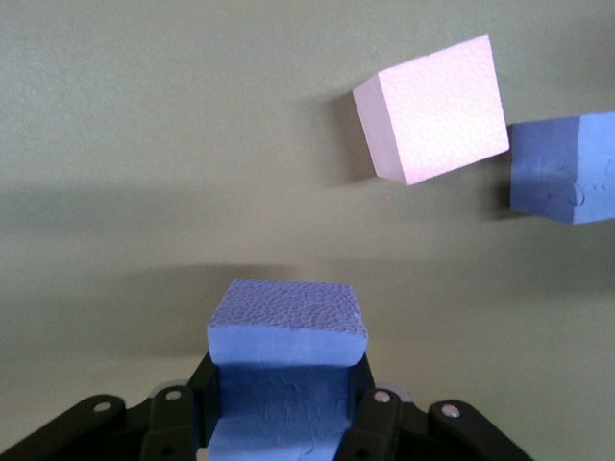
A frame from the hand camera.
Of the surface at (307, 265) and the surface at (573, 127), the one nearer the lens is the surface at (573, 127).
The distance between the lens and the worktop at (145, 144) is 24 cm.
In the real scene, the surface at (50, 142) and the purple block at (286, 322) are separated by 20 cm, point to point.
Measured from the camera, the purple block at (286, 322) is 14 cm away.
